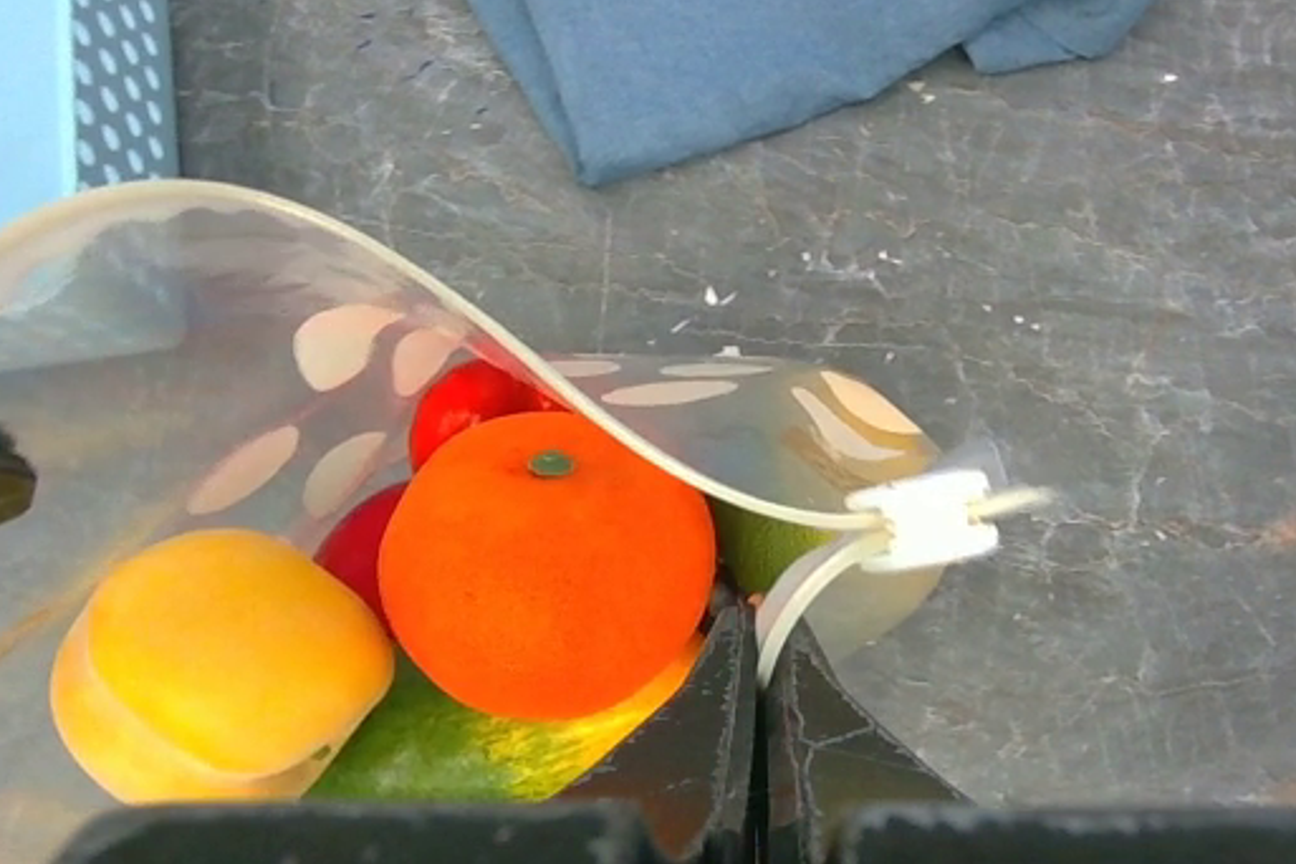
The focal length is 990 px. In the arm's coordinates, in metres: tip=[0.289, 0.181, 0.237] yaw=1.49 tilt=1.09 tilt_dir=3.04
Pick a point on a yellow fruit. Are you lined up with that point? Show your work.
Yellow fruit: at (228, 642)
Spot straight below the gripper: (747, 674)
Gap right in the picture ≈ -0.108 m
Gap up in the picture ≈ 0.000 m
Picture right, in the arm's axes = (cos(yaw), sin(yaw)) = (cos(1.49), sin(1.49)) = (0.081, 0.997)
Picture up, in the arm's axes = (-sin(yaw), cos(yaw)) = (-0.997, 0.081)
Move = gap right × picture right + gap up × picture up = -0.108 × (0.081, 0.997) + 0.000 × (-0.997, 0.081) = (-0.009, -0.108) m
New position = tip + move = (0.289, 0.181) + (-0.009, -0.108) = (0.280, 0.073) m
Distance to move = √((-0.009)² + (-0.108)²) = 0.108 m
Lined up (within 0.02 m)? 0.108 ≥ 0.02, so no
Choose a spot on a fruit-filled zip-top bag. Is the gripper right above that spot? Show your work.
Fruit-filled zip-top bag: at (357, 567)
Spot straight below the gripper: (747, 674)
Gap right in the picture ≈ -0.094 m
Gap up in the picture ≈ 0.019 m
Picture right, in the arm's axes = (cos(yaw), sin(yaw)) = (cos(1.49), sin(1.49)) = (0.081, 0.997)
Picture up, in the arm's axes = (-sin(yaw), cos(yaw)) = (-0.997, 0.081)
Move = gap right × picture right + gap up × picture up = -0.094 × (0.081, 0.997) + 0.019 × (-0.997, 0.081) = (-0.027, -0.092) m
New position = tip + move = (0.289, 0.181) + (-0.027, -0.092) = (0.262, 0.089) m
Distance to move = √((-0.027)² + (-0.092)²) = 0.096 m
Lined up (within 0.02 m)? 0.096 ≥ 0.02, so no
